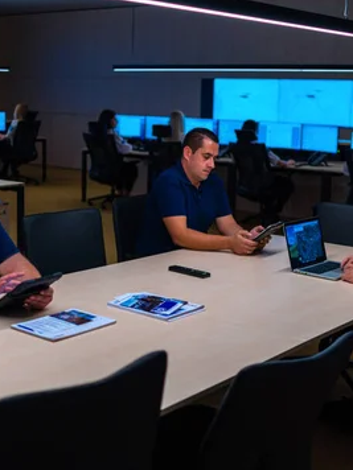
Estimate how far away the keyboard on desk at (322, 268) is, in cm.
355.1
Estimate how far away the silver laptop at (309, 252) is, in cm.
354.9
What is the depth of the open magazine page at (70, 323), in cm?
256.6
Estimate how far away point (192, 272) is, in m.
3.39
